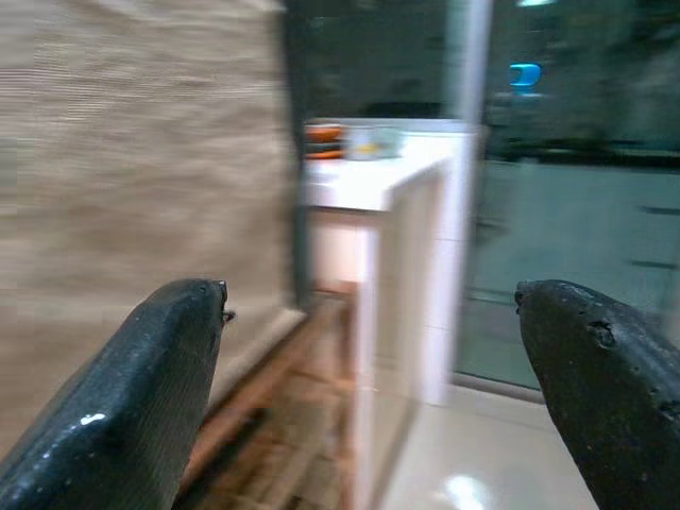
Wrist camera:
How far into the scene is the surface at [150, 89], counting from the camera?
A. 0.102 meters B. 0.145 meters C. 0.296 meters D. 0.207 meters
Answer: C
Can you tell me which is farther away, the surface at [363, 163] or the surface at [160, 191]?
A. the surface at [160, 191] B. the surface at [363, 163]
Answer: B
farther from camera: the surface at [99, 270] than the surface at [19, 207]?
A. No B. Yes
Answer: B
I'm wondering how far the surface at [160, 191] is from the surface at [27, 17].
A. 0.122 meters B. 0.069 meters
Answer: A
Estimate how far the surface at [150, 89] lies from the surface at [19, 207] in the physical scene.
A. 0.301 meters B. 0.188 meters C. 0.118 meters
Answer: C
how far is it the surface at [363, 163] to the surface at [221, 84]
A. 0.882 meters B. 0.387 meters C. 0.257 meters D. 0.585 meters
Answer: D
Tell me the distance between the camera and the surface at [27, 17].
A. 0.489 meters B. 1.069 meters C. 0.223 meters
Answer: C
